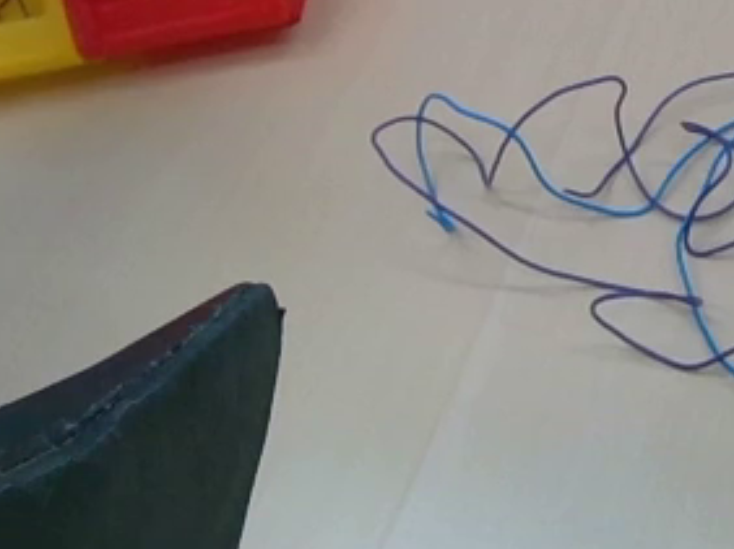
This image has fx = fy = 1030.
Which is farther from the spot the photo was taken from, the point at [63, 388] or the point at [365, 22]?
point at [365, 22]
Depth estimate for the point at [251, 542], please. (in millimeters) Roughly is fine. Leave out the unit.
388
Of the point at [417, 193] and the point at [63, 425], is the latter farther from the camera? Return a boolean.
False
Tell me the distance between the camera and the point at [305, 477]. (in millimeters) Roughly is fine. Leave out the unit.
393
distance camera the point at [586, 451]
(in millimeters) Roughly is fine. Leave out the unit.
349
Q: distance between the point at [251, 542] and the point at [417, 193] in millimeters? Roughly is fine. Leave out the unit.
155
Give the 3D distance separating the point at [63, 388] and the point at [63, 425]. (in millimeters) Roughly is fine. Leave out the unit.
12
